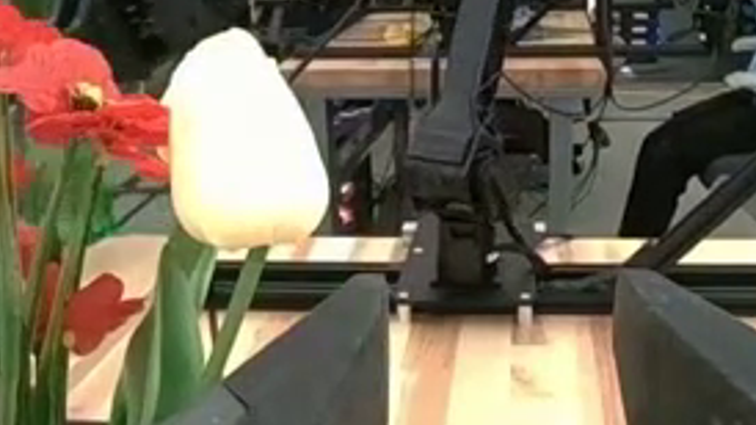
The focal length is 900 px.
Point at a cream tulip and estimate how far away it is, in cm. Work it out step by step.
Position in the image: (246, 164)
Edge pixels: (236, 30), (254, 248)
Size in pixels = sqrt((254 - 236)**2 + (248 - 30)**2) = 219 px
True size ~ 5.3 cm
Distance from the camera = focal length * true size / size in pixels = 900 * 5.3 / 219 = 21.8 cm
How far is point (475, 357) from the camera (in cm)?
72.9
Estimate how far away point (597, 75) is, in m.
2.05
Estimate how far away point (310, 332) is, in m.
0.09
